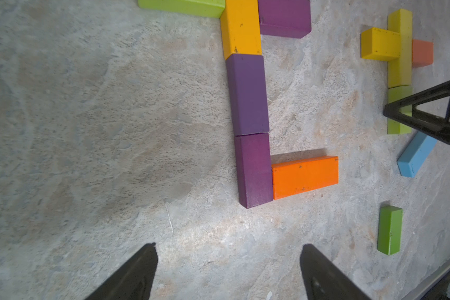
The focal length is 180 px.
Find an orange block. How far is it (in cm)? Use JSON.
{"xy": [299, 176], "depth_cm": 16.8}
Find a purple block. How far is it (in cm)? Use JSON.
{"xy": [253, 164], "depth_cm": 14.8}
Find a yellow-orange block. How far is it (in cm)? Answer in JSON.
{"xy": [239, 20], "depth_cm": 13.4}
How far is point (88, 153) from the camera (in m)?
0.113
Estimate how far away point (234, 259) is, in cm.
16.1
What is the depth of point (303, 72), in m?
0.180
